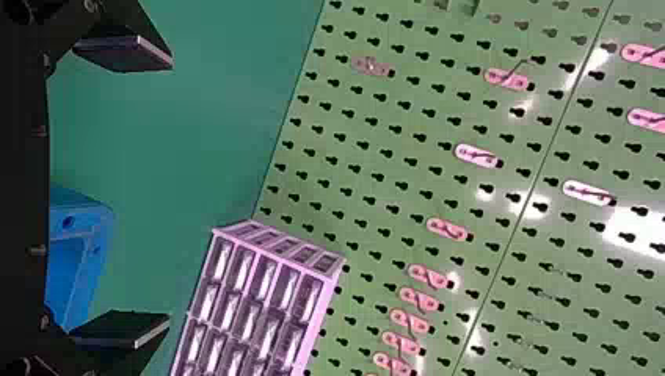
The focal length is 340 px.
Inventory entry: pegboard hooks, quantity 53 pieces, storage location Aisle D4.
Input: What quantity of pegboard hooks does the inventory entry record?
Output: The inventory entry records a quantity of 53 pieces.
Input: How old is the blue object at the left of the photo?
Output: The age of the blue object cannot be determined from the photo.
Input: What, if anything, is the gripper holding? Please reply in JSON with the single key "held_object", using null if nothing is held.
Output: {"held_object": null}
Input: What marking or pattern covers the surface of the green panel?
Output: Rows of dark, keyhole-shaped holes
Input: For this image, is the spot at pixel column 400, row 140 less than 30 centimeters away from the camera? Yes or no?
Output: No
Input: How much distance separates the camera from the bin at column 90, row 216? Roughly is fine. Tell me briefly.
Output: The camera is 19 centimeters from the bin at column 90, row 216.
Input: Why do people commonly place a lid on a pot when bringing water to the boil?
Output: A lid traps heat and steam, so the water comes to the boil more quickly.
